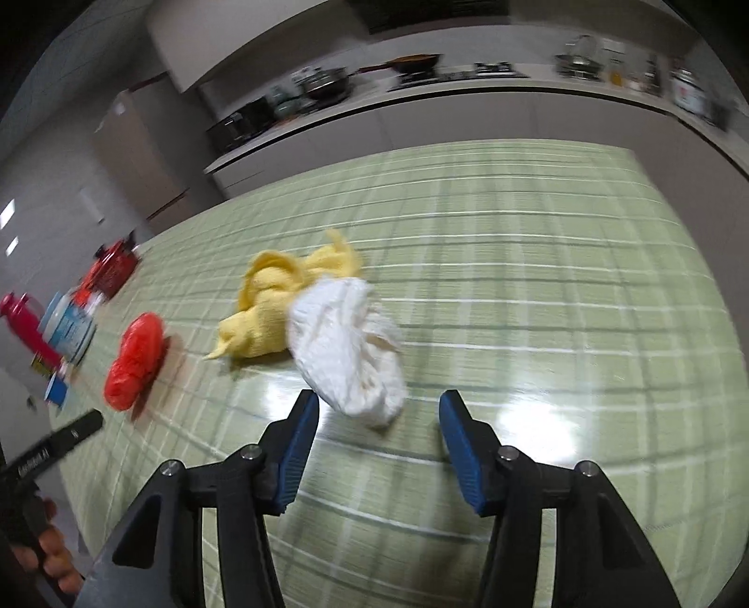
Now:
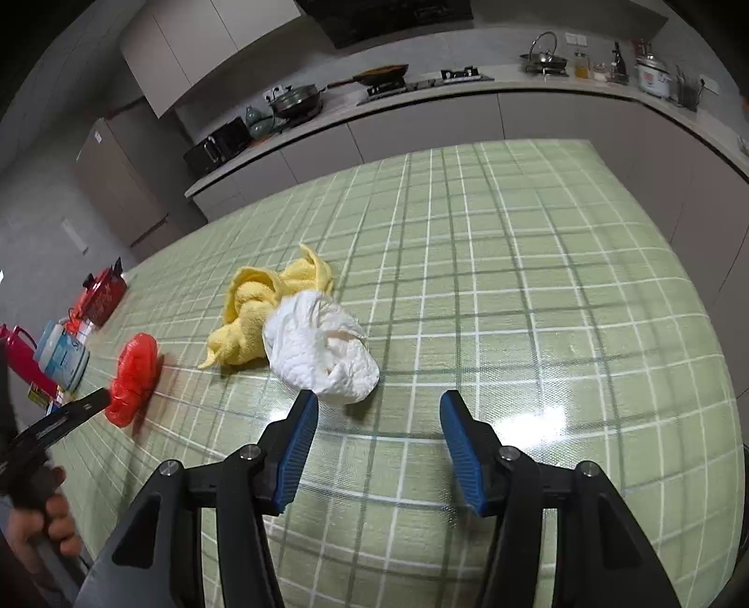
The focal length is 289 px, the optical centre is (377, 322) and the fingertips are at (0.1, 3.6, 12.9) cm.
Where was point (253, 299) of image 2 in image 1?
[272, 288]
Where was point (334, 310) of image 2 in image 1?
[378, 309]
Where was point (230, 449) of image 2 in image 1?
[232, 449]
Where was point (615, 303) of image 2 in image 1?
[663, 329]
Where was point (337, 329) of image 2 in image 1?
[373, 329]
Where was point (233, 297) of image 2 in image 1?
[250, 282]
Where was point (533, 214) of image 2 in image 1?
[582, 222]
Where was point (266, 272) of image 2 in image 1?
[288, 257]
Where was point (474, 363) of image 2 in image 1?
[520, 383]
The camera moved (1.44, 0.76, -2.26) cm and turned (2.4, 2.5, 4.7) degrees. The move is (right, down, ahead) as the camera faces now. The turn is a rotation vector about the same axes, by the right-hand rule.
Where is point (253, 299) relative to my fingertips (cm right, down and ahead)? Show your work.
In image 1: (272, 288)
Lens distortion: small
With the camera's turn undone = (272, 288) rotated by (-2.4, -2.5, -4.7) degrees = (256, 309)
Parallax in y = 309 - 299 = 10 px
Pixels from centre = 309 - 322 = -13 px
Depth = (focal length · move down - pixels from centre · move ahead) / parallax = (289 · 0.76 - (-13) · (-2.26)) / 10 = (219.64 - 29.38) / 10 = 190.26 / 10 = 19.0 cm
Right of the camera ≈ -8.8 cm
Down from the camera ≈ -1.6 cm
From the fingertips = (right, down, depth) - fingertips = (-8.8, -1.6, 19.0) - (0.1, 3.6, 12.9) = (-8.9, -5.2, 6.1) cm
Would closing now pinch that exact spot? no
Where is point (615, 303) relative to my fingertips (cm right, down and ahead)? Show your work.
In image 1: (663, 329)
Lens distortion: too large to triangulate
Depth by eye ≈ 14.3 cm
Right of the camera ≈ 15.9 cm
Down from the camera ≈ -1.2 cm
From the fingertips = (right, down, depth) - fingertips = (15.9, -1.2, 14.3) - (0.1, 3.6, 12.9) = (15.8, -4.8, 1.4) cm
Would closing now pinch that exact spot? no
